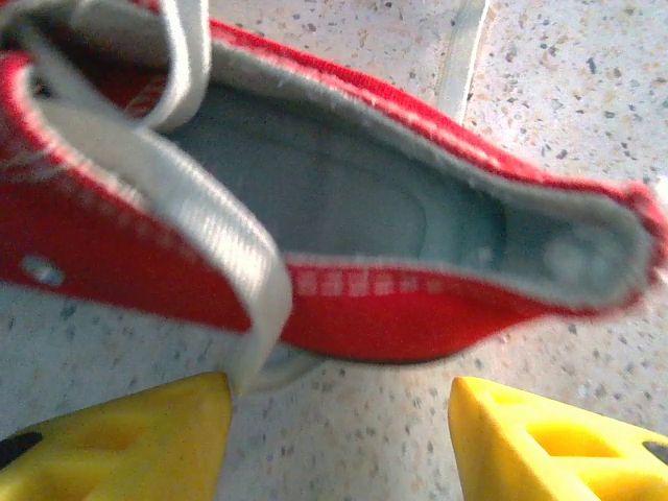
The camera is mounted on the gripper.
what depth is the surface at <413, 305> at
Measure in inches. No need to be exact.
Approximately 3in.
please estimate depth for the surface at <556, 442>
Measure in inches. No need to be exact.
Roughly 3in.
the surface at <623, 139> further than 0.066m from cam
Yes
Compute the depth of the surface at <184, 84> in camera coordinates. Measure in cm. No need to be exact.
Estimated at 7cm.
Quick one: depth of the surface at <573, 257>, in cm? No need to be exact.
Maybe 6cm.
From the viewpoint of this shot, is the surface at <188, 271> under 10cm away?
Yes
